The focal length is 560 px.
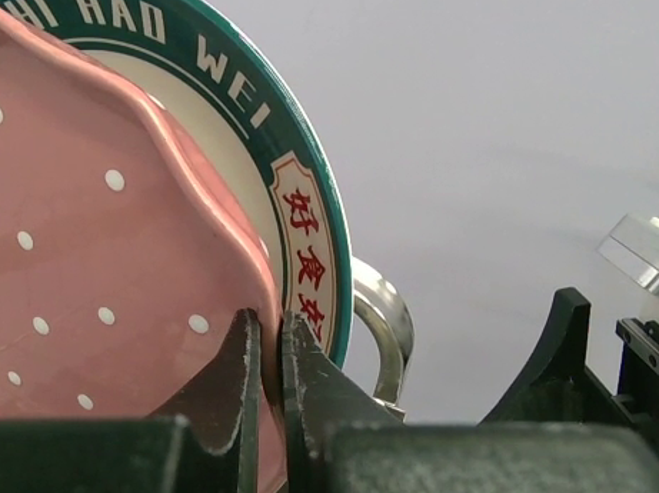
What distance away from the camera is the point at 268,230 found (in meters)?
0.194

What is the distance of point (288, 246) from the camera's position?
0.620ft

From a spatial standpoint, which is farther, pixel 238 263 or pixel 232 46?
pixel 232 46

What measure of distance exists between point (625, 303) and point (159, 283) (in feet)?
1.467

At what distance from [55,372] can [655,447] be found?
0.267m

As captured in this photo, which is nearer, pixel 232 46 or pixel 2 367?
pixel 232 46

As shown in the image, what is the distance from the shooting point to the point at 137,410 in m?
0.179

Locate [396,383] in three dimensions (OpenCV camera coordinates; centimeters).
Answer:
(2.6, 5.3, 21.7)

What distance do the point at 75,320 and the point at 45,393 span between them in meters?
0.040

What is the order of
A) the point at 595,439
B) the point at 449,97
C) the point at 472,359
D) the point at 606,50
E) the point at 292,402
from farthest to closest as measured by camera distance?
the point at 472,359 → the point at 449,97 → the point at 606,50 → the point at 292,402 → the point at 595,439

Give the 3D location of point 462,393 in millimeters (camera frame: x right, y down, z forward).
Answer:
(136, 152, 583)

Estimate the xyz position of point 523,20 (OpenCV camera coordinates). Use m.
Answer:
(0.136, -0.159, 0.405)

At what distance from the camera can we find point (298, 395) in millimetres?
89

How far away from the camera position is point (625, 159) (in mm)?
433

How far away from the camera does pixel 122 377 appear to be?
0.176 m

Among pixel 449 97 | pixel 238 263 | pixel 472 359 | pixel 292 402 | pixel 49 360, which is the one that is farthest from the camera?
pixel 472 359

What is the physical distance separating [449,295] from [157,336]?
1.313 ft

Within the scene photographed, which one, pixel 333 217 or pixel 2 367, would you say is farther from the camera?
pixel 2 367

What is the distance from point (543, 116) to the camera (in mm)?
432

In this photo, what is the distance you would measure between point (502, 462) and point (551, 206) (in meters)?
0.465

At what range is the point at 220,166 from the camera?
0.193m

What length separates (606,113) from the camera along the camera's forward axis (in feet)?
1.381

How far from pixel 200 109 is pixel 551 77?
317mm
